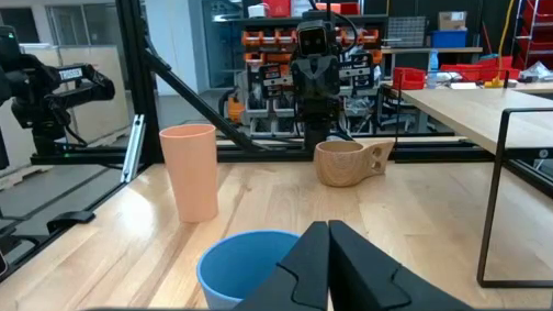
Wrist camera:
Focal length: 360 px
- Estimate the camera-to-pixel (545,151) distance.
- approximately 30.3 cm
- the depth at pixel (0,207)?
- approximately 271.2 cm
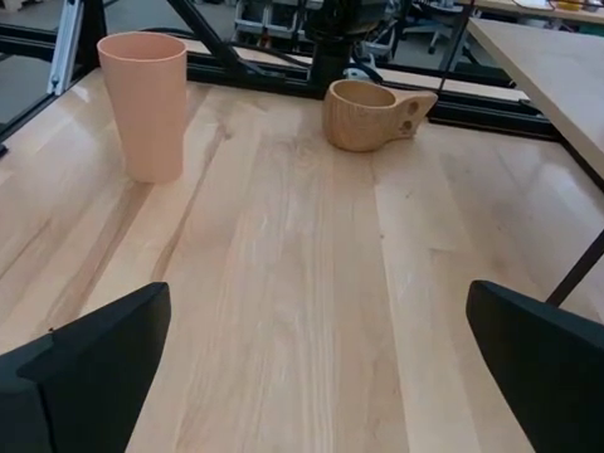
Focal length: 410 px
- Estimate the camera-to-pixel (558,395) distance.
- approximately 7.9 cm
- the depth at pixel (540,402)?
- approximately 8.3 cm
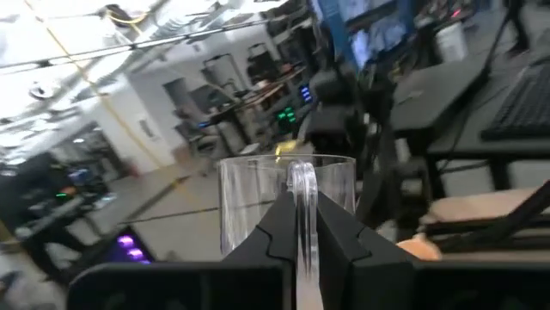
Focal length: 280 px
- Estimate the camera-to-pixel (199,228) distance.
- approximately 327.7 cm
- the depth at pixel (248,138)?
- approximately 518.1 cm
